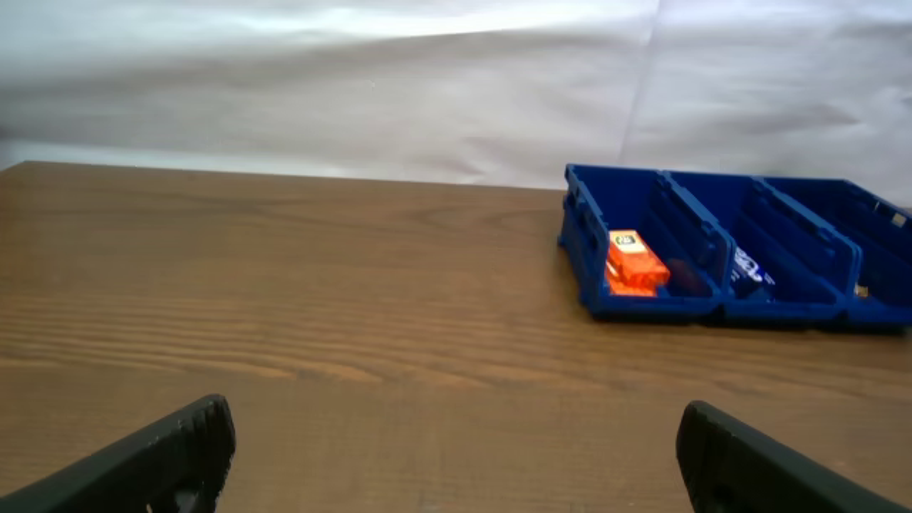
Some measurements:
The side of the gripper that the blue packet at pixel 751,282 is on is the right.
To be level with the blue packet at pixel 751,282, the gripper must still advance 275 mm.
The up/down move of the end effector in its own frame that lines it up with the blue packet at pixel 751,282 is 114 mm down.
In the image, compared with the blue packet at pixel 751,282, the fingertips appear lower.
